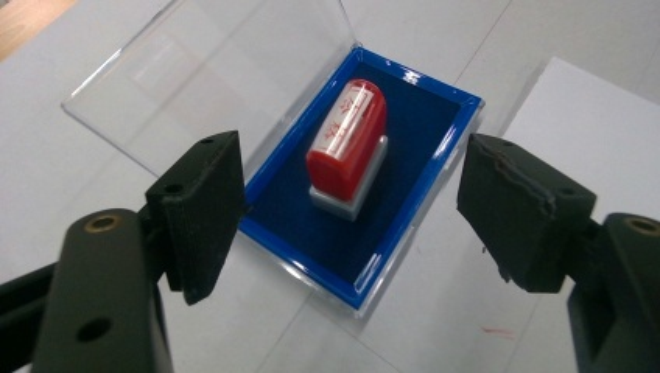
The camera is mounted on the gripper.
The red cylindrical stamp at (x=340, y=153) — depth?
The camera is 14 centimetres from the red cylindrical stamp at (x=340, y=153).
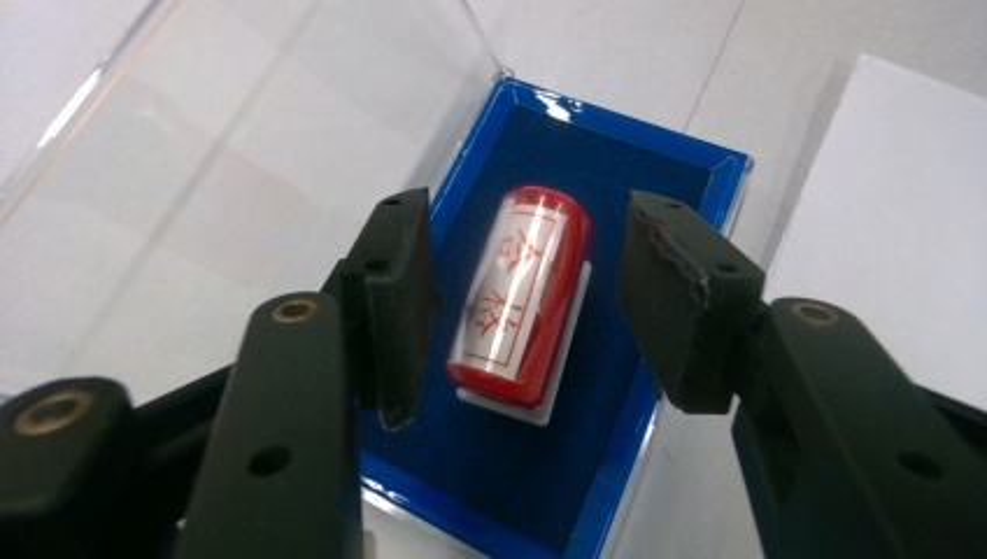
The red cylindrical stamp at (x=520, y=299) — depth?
The camera is 11 centimetres from the red cylindrical stamp at (x=520, y=299).
